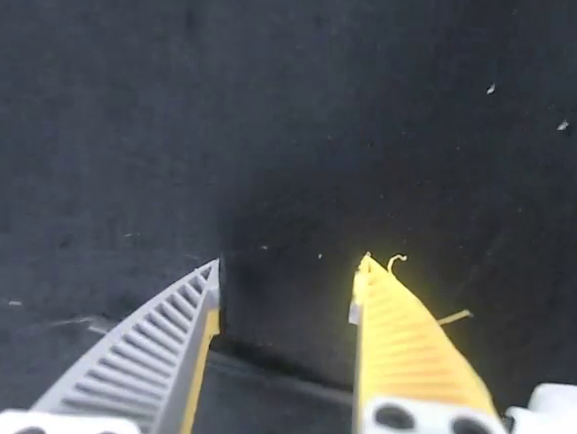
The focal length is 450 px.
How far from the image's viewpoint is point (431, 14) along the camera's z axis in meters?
0.122

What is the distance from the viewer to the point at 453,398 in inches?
3.02

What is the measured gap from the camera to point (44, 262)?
0.428 ft

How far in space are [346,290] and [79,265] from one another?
0.080 m

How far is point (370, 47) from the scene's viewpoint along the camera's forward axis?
12.3cm

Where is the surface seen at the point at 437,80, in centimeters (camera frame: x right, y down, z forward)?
(4.1, -3.7, 12.6)

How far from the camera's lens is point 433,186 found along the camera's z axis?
0.130 metres

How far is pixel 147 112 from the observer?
12.3 cm

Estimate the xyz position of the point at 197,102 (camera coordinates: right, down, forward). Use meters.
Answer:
(-0.025, -0.032, 0.124)

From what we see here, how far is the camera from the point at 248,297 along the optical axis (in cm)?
13.6

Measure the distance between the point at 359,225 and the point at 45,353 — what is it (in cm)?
10.3

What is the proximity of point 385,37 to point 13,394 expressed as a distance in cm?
15.3

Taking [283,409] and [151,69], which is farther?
[283,409]

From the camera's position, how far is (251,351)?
0.458 ft

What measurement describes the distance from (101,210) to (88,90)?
33 millimetres

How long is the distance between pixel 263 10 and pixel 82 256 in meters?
0.086

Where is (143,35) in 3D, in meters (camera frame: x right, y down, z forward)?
(-0.039, -0.049, 0.119)

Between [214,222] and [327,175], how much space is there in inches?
1.40

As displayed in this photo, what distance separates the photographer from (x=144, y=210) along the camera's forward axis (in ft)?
0.423
